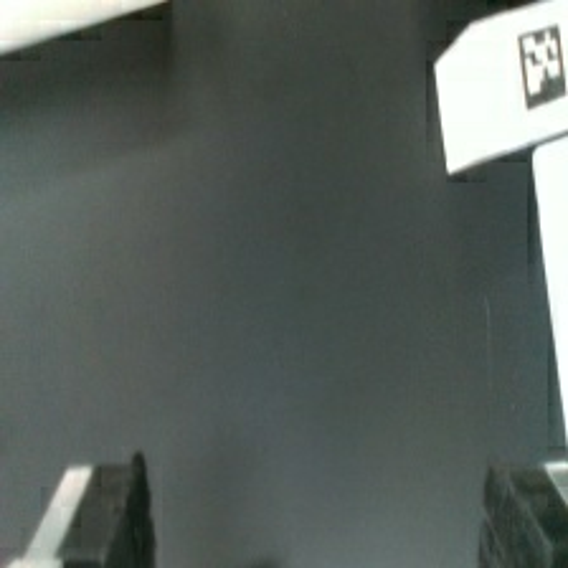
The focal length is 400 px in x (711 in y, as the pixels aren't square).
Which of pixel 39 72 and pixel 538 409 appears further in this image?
pixel 538 409

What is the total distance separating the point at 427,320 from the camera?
0.629 feet

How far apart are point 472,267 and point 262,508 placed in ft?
0.391

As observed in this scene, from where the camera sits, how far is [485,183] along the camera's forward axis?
0.647ft

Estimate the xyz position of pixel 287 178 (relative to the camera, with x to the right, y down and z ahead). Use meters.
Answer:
(0.000, -0.026, 0.184)

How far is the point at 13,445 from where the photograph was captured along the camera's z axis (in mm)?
166

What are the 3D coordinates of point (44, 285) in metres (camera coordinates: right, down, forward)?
(-0.102, 0.001, 0.169)

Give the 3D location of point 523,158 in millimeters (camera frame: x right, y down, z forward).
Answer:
(117, -34, 200)

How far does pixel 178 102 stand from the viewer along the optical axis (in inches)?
6.99

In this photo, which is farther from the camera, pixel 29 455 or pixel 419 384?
pixel 419 384

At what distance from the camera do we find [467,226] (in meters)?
0.195

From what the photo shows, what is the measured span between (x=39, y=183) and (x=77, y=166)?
1.6cm

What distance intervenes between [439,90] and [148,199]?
139 millimetres

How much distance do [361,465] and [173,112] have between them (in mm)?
124

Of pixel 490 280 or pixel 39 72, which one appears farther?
pixel 490 280

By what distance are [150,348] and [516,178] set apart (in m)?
0.180

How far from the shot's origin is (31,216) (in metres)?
0.169

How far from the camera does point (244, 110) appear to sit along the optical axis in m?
0.181

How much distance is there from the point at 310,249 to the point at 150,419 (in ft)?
0.269

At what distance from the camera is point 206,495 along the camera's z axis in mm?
176

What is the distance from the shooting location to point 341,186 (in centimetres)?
18.7
